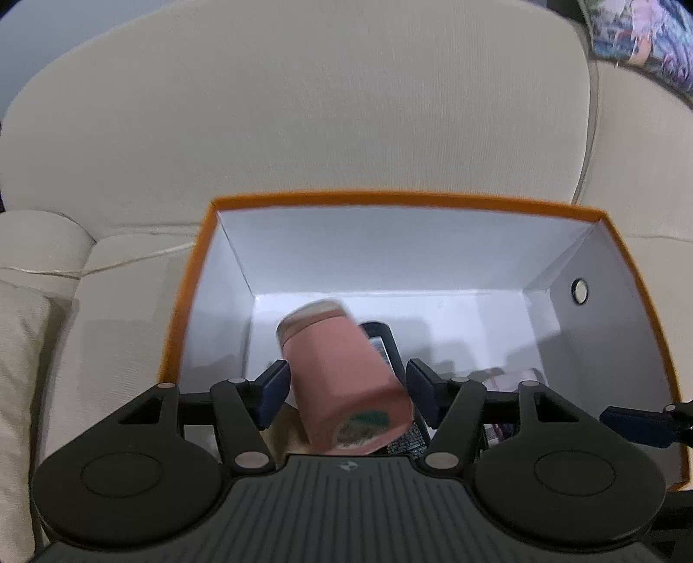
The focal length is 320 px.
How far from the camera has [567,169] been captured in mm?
330

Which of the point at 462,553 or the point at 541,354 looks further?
the point at 541,354

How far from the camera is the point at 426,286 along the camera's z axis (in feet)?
0.889

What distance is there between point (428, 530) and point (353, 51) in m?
0.373

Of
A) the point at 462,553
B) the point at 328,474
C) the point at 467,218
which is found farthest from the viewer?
the point at 467,218

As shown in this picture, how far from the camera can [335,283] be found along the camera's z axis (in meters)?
0.264

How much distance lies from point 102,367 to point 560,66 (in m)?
0.619

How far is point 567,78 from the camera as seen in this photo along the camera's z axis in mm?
264

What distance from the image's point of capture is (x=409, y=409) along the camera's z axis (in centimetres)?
13.8

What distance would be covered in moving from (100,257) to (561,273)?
53.6cm

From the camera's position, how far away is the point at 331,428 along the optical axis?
0.130 m

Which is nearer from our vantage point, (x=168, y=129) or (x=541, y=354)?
(x=541, y=354)

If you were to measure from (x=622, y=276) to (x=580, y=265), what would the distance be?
52 mm

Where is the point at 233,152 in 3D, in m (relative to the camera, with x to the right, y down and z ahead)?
(-0.128, -0.157, 0.333)

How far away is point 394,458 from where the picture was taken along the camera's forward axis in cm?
6.1

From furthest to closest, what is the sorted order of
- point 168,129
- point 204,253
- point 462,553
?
point 168,129
point 204,253
point 462,553

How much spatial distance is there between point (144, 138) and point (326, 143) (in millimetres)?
235

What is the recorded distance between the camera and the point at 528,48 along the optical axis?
0.831 feet

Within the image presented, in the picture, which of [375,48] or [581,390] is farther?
[375,48]

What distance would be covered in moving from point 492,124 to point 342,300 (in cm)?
26.4

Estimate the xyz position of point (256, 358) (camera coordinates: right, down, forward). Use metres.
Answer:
(-0.070, 0.054, 0.246)

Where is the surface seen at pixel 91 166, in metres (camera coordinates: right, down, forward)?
(-0.364, -0.177, 0.331)

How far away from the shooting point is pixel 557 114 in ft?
0.952
